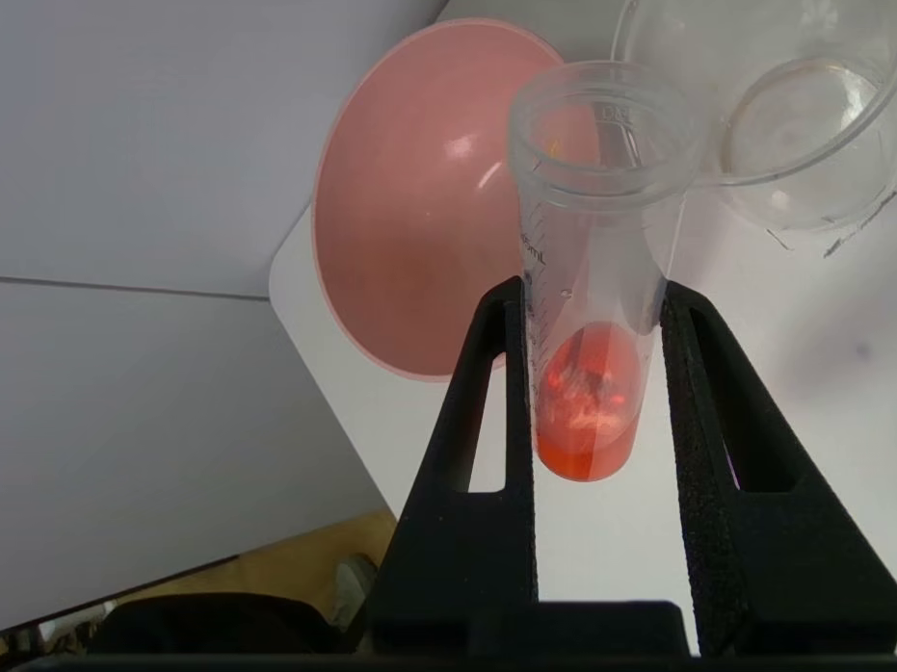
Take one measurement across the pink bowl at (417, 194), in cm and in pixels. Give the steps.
Actual span ≈ 14.8 cm
Edges: (390, 369), (460, 19)
Apparent span = √((460 − 390)² + (369 − 19)²) = 357 px
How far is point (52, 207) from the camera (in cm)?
30.2
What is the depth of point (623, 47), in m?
0.18
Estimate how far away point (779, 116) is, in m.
0.26
